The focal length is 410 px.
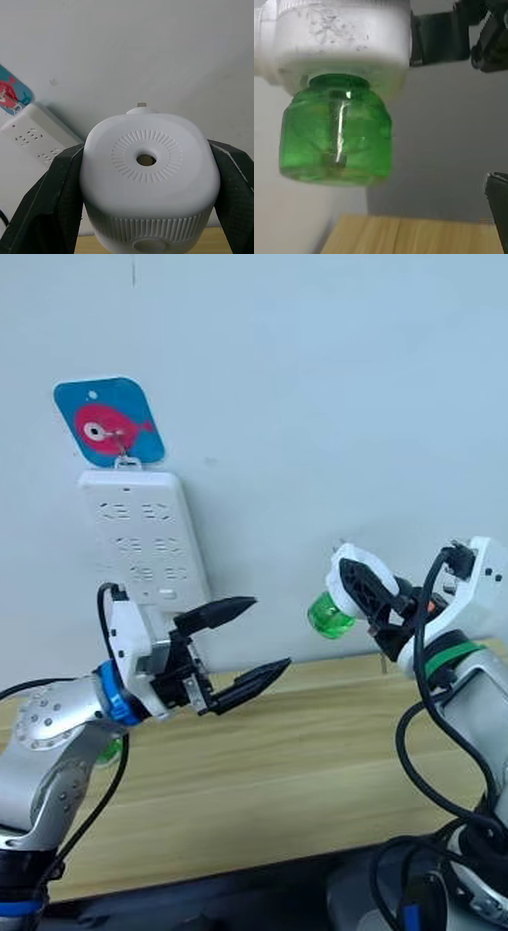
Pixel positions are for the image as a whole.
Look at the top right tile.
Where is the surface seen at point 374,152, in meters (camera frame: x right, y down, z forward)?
(-0.002, 0.008, 0.131)

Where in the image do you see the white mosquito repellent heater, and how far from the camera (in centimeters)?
(329, 26), 12.4 centimeters

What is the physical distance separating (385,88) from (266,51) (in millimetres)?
42

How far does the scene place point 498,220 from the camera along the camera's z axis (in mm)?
102

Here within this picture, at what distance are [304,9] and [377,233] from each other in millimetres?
483

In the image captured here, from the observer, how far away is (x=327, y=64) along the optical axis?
12.7cm

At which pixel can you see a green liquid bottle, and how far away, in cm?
(335, 135), 12.6 cm

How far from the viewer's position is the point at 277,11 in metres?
0.13

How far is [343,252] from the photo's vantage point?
53.4cm

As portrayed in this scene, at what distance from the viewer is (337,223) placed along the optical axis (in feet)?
1.99

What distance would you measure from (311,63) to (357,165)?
3.4 cm

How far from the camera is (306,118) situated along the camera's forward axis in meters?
0.13

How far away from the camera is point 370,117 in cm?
13.1

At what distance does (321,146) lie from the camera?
0.12m

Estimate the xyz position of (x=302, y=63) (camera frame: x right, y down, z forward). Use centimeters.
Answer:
(-2.5, -2.0, 12.6)
